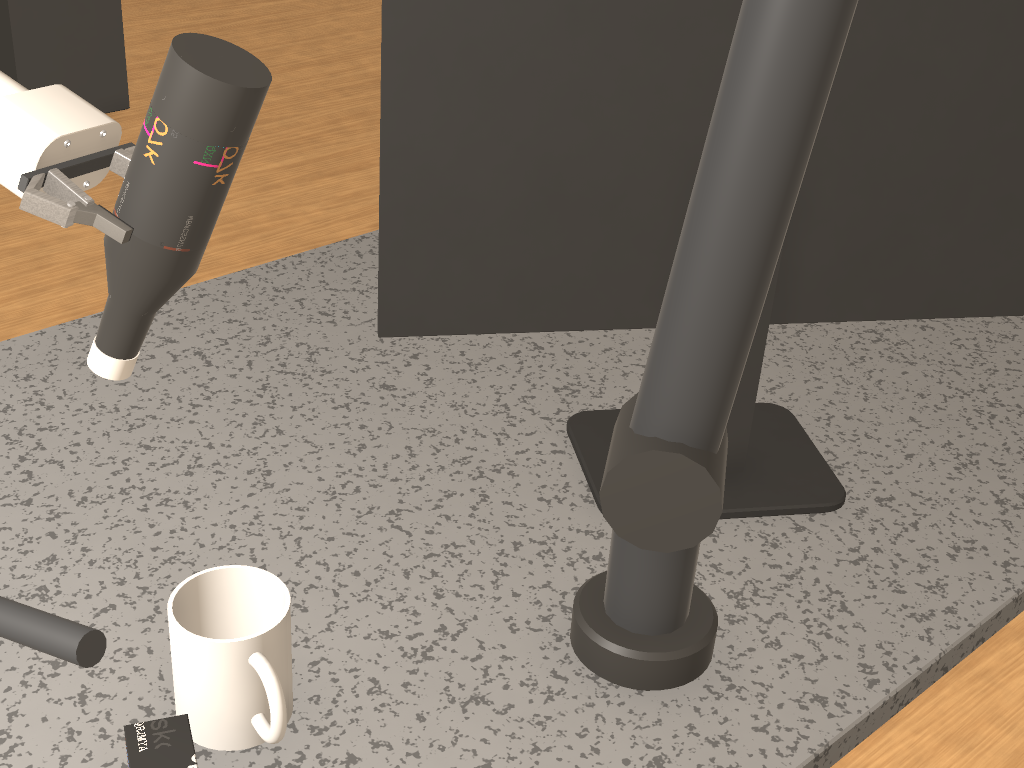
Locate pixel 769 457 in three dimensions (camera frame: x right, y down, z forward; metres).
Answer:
(0.229, 0.065, 1.212)

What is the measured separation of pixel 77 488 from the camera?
3.689ft

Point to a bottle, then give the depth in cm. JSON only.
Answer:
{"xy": [175, 187], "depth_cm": 80.0}

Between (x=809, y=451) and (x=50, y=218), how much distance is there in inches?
27.71

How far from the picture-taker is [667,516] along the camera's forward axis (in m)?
0.887

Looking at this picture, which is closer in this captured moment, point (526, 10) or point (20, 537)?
point (526, 10)

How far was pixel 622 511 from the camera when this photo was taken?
35.11 inches

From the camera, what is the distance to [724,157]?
2.568 feet

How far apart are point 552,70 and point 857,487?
0.466 meters

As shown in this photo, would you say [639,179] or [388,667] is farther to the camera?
[639,179]

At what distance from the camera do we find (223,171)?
2.645 ft

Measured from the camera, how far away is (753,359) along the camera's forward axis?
3.709 feet

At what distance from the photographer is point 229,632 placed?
0.929 metres

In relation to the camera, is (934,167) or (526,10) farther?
(934,167)

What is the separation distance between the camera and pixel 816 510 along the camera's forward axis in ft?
3.788

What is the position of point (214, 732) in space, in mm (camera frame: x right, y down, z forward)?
(-192, 224, 876)

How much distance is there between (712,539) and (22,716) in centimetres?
54.2

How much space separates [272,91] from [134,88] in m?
0.405
